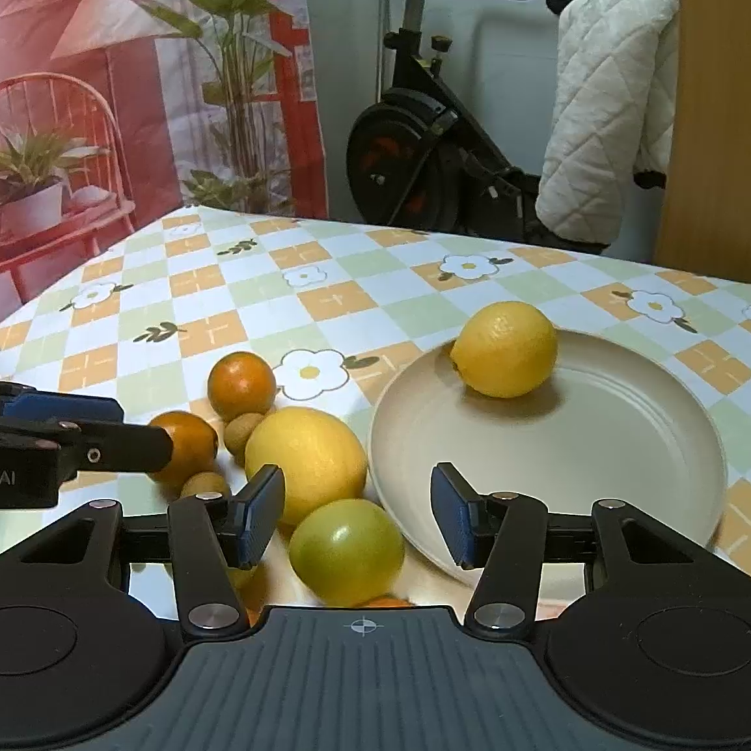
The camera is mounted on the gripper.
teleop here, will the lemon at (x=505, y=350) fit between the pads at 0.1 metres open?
yes
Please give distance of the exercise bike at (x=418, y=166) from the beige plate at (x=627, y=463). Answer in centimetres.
They're about 113.6 centimetres apart.
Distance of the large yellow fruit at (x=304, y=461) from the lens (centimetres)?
It's roughly 20.8 centimetres from the lens.
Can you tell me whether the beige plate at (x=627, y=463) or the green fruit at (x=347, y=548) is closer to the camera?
The green fruit is nearer.
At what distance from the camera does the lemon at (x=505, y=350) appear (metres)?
About 0.259 metres.
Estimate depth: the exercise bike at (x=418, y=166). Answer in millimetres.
The camera is 1215 millimetres from the exercise bike at (x=418, y=166).
